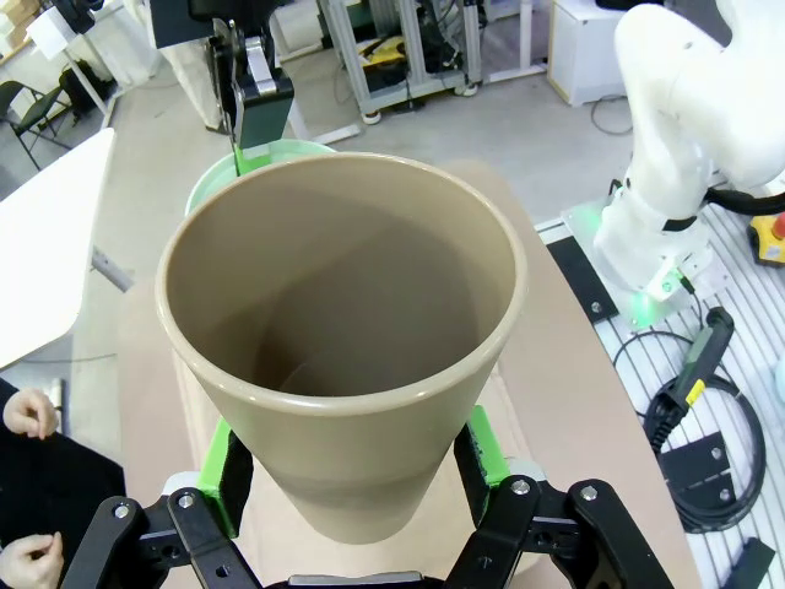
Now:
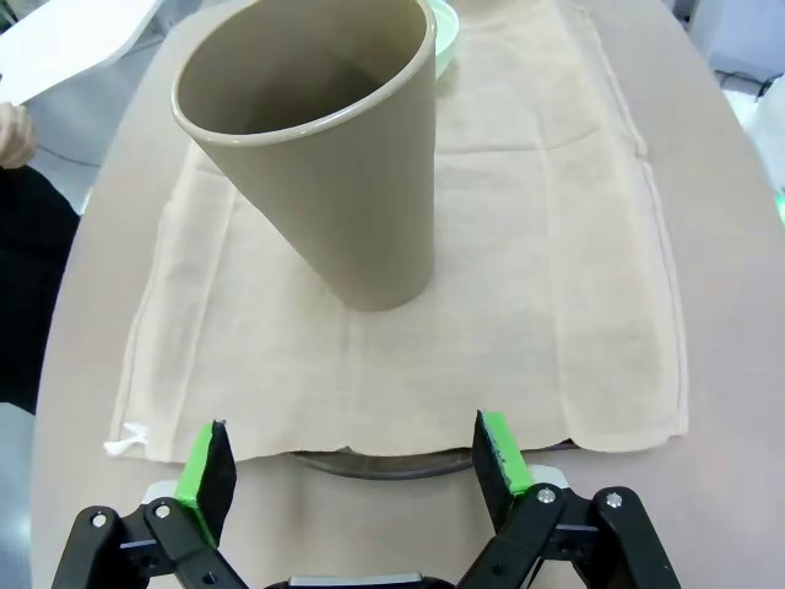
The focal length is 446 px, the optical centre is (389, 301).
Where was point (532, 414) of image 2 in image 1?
[456, 544]
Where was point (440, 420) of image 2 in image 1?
[408, 563]
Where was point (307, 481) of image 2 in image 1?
out of view
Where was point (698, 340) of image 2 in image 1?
[554, 459]
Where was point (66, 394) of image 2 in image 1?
out of view
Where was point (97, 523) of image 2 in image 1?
on the gripper
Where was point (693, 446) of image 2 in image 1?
hidden
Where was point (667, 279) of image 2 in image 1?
[523, 428]
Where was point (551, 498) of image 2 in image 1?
on the gripper
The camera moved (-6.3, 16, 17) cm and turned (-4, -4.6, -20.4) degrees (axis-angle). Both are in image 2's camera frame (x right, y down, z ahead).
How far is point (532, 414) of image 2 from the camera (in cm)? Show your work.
Match in image 1: (456, 544)
Lens distortion: too large to triangulate
Estimated depth ~ 22.7 cm
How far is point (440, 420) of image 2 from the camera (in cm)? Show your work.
Match in image 1: (408, 563)
Lens distortion: too large to triangulate
Estimated depth ~ 22.9 cm
